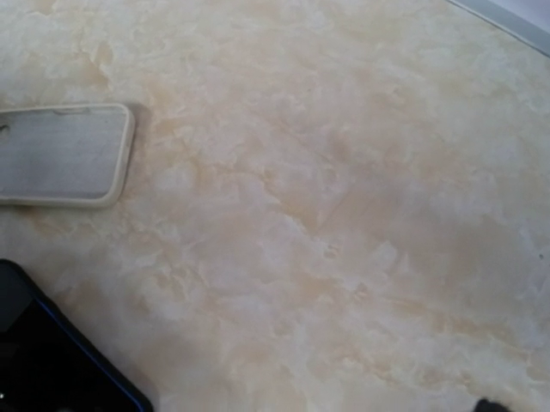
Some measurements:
depth difference (point (365, 186) farther than point (370, 390)) ... 42 millimetres.
camera range to point (156, 169) ... 285 millimetres.
farther one between point (95, 293) and point (377, 19) ... Point (377, 19).
